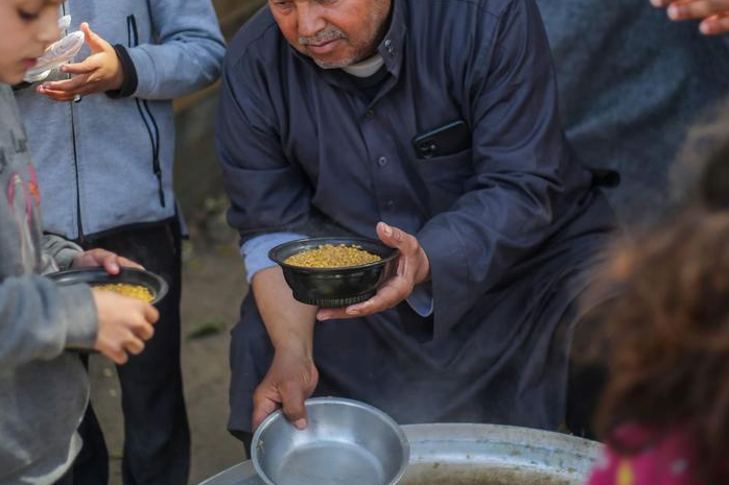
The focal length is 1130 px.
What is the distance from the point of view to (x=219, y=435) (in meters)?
3.75

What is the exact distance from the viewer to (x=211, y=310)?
444 centimetres

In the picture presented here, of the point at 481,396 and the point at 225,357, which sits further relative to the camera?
the point at 225,357

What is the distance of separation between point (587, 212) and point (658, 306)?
1.88m

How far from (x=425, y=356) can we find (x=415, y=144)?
534 mm

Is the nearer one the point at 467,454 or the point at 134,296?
the point at 134,296

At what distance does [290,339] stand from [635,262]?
1613mm

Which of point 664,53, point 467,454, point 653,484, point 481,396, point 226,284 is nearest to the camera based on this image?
point 653,484

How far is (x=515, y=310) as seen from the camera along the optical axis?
2.90 meters

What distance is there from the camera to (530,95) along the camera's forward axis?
2.82m

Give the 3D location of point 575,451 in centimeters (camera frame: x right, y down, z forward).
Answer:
(45, 45, 243)

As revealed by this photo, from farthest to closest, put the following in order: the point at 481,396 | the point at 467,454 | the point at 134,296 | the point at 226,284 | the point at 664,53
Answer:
the point at 226,284, the point at 664,53, the point at 481,396, the point at 467,454, the point at 134,296

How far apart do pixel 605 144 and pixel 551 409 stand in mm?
1220

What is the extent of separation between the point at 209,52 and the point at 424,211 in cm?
69

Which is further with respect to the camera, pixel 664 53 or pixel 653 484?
pixel 664 53

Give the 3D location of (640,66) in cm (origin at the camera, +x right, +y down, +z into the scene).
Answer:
(92, -59, 374)

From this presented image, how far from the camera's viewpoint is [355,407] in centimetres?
259

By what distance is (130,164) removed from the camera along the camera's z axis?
112 inches

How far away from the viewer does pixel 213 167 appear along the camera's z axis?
16.6 ft

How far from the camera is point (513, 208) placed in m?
2.74

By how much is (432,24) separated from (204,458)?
1.62 meters

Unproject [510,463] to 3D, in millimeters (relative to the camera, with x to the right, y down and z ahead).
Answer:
(316, 479, 2462)

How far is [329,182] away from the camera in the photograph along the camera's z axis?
2.90 meters
